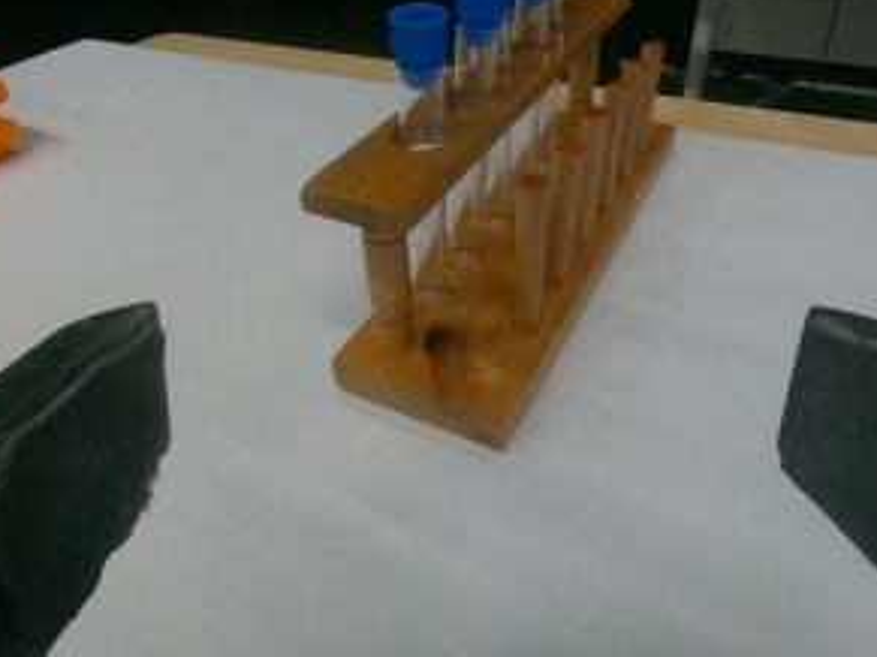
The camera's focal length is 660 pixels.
Input: Considering the gripper fingers open to 2.5 cm, is the blue stopper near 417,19 too wide to fit between them? Answer yes or no.
Output: No
Input: Moving the wooden tube rack near 447,363 toward the blue stopper: up or down, as seen in the picture?
Output: Up
